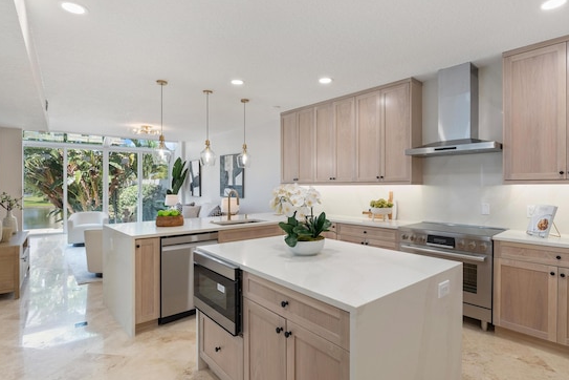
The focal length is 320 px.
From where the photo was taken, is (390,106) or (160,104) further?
(160,104)

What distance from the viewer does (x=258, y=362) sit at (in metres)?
1.70

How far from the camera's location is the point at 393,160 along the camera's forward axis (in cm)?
368

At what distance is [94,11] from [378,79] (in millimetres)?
2726

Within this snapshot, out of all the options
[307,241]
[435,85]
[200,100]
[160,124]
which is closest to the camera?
[307,241]

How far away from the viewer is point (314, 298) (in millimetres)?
1330

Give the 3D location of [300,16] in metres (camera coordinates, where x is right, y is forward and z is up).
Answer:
(0.11, 2.22, 1.22)

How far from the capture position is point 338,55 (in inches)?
114

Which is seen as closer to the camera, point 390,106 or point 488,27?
point 488,27

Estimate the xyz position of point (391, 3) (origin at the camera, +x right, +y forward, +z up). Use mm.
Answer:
(704, 2048, 1222)

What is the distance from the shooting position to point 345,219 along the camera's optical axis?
13.3 feet

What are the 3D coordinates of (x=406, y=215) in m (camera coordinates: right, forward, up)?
(1.52, 3.91, -0.32)

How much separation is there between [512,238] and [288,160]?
3.18 metres

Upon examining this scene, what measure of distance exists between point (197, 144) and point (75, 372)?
6.56 m

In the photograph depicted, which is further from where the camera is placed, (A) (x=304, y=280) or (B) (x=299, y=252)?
(B) (x=299, y=252)

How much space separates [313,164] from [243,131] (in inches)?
95.3

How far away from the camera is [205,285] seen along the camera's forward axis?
2.09 meters

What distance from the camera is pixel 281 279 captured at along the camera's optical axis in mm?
1485

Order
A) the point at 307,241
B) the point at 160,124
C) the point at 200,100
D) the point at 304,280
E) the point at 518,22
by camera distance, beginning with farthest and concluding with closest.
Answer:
the point at 160,124 > the point at 200,100 > the point at 518,22 > the point at 307,241 > the point at 304,280

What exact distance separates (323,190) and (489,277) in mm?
2656

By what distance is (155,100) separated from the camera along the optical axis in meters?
4.46

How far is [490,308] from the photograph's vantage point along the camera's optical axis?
2761 millimetres

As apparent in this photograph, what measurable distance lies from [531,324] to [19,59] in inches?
182
